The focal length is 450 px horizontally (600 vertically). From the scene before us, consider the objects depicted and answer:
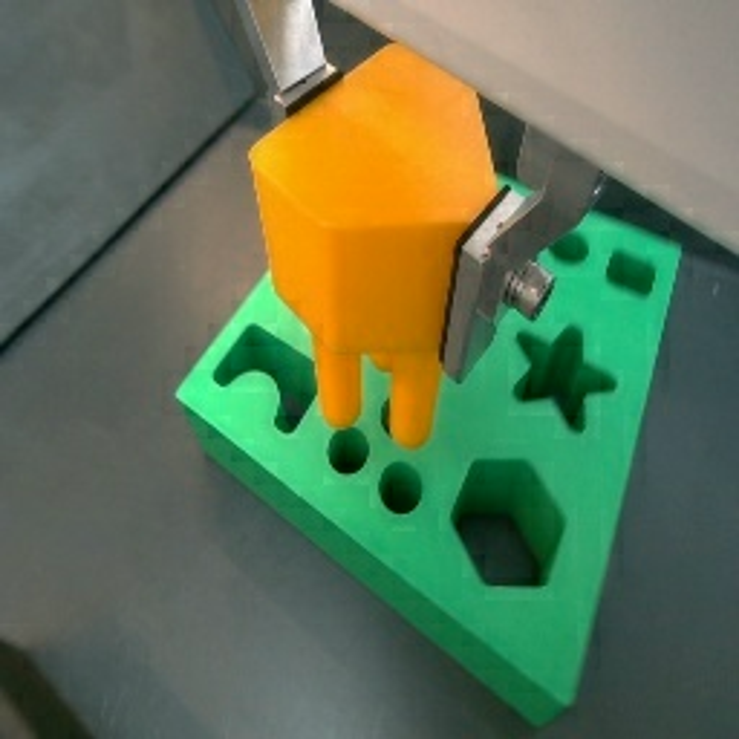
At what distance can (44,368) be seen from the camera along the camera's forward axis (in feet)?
1.118

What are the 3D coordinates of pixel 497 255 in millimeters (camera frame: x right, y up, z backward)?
(33, 20, -107)

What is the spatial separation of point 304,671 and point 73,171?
368 millimetres

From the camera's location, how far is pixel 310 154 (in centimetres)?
13.1

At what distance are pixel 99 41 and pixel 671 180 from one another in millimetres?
496

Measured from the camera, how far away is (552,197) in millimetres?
96

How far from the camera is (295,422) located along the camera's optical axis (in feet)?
0.972

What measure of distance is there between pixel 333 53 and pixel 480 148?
0.343 m

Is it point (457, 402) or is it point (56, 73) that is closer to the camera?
point (457, 402)

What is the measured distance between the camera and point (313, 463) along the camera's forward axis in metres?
0.232

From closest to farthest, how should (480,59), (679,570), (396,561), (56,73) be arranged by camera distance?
(480,59)
(396,561)
(679,570)
(56,73)

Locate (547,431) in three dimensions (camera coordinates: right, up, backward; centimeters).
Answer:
(9.5, -2.4, -23.1)

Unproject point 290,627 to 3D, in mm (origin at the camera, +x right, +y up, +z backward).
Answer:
(-38, -105, -243)

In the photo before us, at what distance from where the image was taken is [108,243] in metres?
0.403

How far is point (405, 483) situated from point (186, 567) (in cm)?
13.4

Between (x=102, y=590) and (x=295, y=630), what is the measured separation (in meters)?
0.117

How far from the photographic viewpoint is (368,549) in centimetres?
21.0

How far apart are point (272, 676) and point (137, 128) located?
0.389 meters

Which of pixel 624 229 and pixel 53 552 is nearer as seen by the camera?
pixel 53 552

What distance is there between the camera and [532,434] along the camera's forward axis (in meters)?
0.230

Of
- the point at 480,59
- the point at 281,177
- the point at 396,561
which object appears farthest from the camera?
the point at 396,561

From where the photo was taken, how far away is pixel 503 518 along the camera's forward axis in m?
0.261
